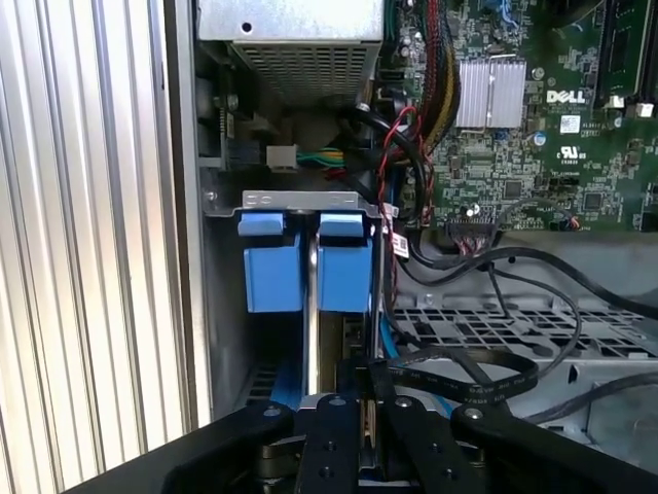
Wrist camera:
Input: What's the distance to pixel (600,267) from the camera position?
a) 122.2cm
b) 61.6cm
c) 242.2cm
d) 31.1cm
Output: d
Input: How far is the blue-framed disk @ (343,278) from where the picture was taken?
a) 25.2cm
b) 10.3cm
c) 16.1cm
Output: c
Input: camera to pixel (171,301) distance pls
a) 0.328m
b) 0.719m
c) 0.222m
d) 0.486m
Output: a
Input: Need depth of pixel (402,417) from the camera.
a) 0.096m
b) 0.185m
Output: a
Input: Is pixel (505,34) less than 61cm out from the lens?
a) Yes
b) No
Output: a
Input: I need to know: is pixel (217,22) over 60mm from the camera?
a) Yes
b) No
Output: a
